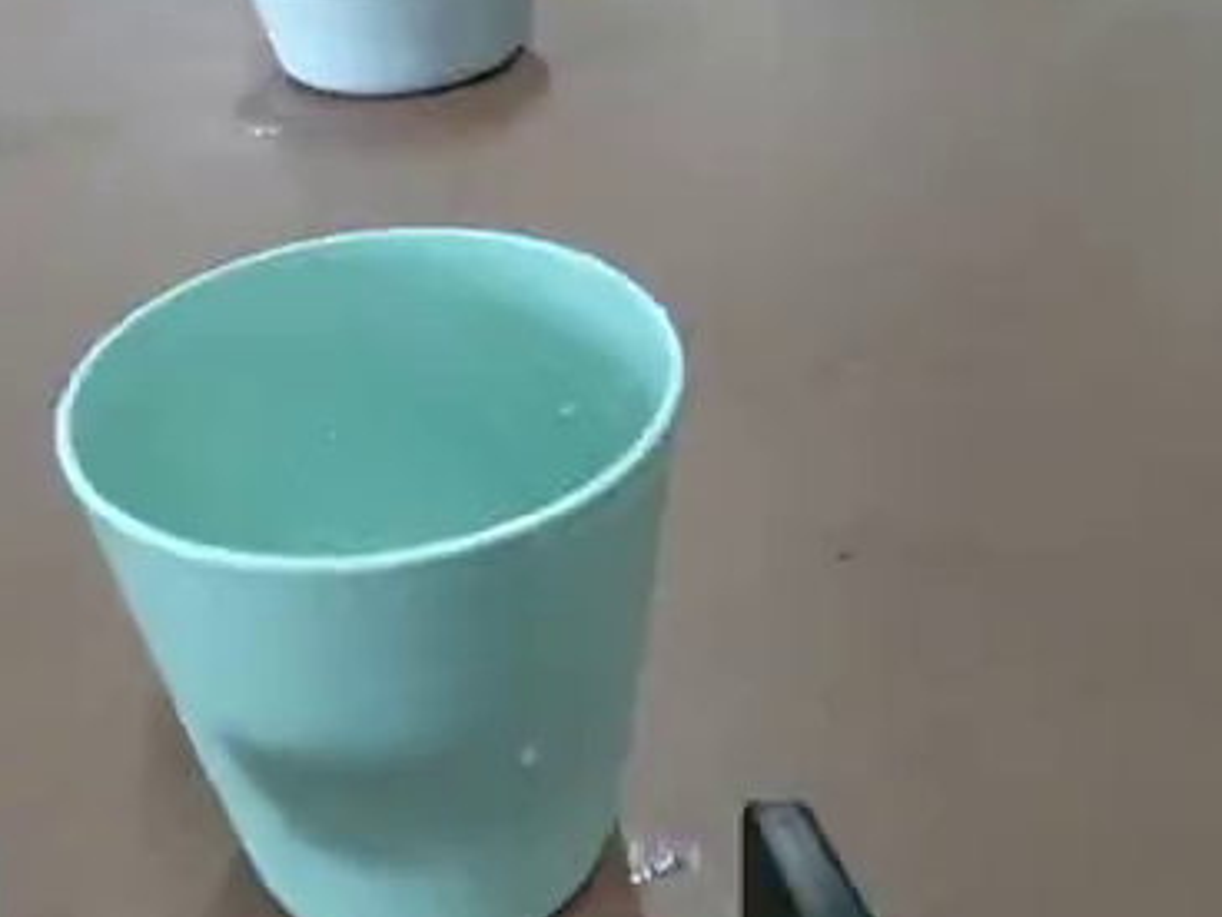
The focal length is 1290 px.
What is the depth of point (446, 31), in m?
0.46
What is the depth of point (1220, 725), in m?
0.20
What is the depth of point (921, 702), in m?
0.21
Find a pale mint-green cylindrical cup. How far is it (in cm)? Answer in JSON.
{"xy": [380, 586], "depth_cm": 13.0}
